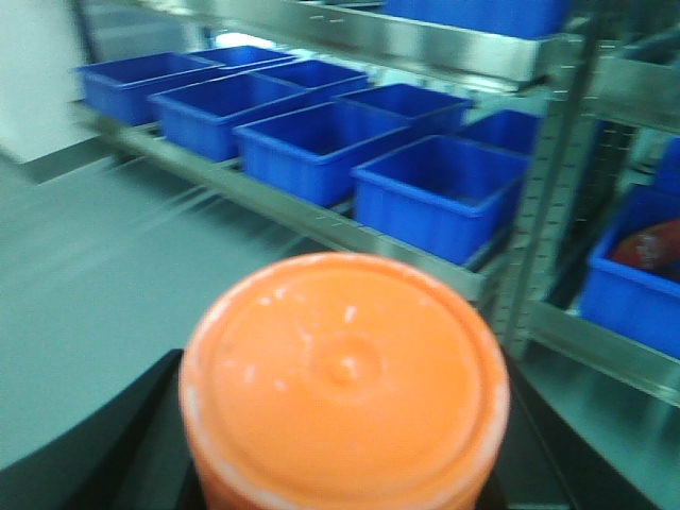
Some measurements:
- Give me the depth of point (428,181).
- The distance between the lens and point (428,181) is 1.695 m.
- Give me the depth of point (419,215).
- The distance between the lens and point (419,215) is 1.294 m.
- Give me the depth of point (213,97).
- The distance between the lens and point (213,97) is 1.921 m.
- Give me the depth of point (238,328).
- The distance between the lens and point (238,328) is 0.092 m.
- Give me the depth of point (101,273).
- The distance between the lens and point (101,273) is 1.768 m.
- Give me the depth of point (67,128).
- The distance between the lens and point (67,128) is 2.213 m.
